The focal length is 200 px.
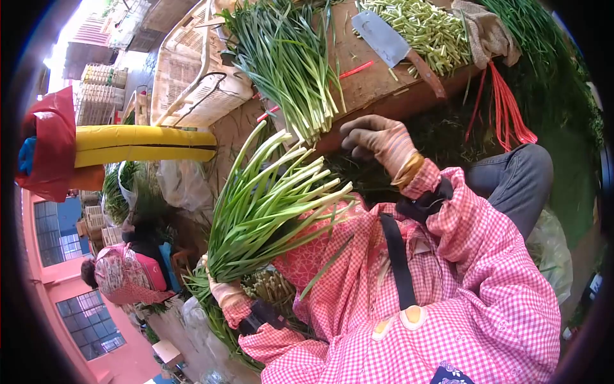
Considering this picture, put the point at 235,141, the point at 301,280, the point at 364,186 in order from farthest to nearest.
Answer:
the point at 235,141, the point at 364,186, the point at 301,280

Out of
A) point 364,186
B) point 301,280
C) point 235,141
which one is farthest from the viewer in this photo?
point 235,141

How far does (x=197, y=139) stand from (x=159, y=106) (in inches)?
11.50

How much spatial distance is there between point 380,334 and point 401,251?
156mm

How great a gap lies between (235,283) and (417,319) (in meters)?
0.340

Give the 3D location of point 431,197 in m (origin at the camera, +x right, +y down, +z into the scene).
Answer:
(0.157, 0.006, 0.229)

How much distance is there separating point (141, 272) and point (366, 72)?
1.331 m

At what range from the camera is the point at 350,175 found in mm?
604

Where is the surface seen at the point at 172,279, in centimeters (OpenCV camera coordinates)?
(-87.4, 54.3, 90.0)

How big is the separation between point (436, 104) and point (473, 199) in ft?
1.460

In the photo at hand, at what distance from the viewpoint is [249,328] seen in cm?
29.6

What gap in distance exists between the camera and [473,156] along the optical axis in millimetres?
558

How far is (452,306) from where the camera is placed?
172 mm

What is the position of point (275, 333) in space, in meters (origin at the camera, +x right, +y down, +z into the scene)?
(-0.069, 0.260, 0.291)

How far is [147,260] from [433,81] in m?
1.395

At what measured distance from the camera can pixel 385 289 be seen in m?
0.279

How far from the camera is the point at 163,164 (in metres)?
0.839

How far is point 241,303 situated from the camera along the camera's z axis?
0.316m

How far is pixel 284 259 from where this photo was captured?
33.5cm

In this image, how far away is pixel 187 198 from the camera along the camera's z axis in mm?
937

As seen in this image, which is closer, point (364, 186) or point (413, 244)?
point (413, 244)
